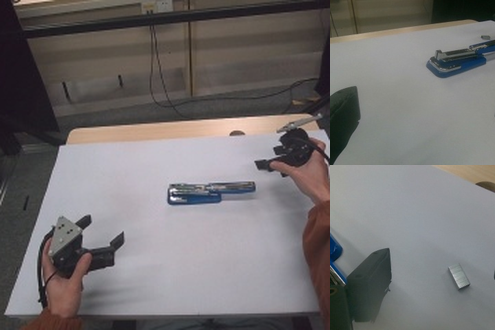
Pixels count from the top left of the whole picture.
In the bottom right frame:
Prompt: How long is the staple block near (458, 276) from one end to the other? I need it in millimeters. No need to be exact.
Response: about 24 millimetres

Prompt: Would the staple block near (458, 276) go between two walls 30 millimetres apart?
Response: yes

